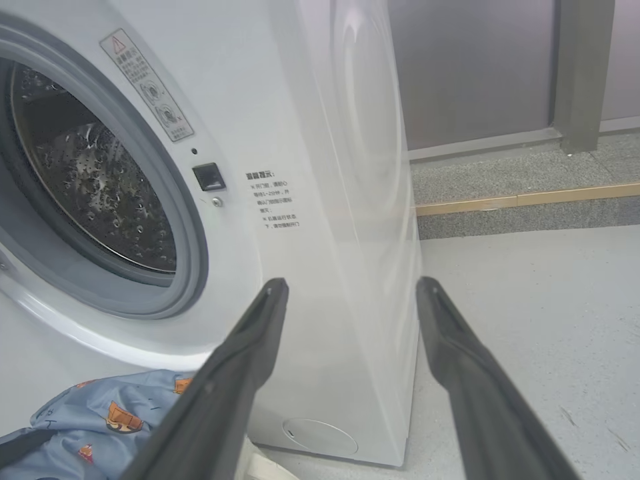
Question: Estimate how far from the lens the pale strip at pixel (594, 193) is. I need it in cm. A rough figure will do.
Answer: 74 centimeters.

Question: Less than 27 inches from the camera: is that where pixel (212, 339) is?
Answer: Yes.

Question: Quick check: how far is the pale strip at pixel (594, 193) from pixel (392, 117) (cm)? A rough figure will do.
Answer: 61 centimeters.

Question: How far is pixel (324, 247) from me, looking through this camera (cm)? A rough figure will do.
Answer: 26 centimeters.

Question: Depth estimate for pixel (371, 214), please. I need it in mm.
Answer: 352 millimeters.

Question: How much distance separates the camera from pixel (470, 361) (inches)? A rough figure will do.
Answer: 3 inches.

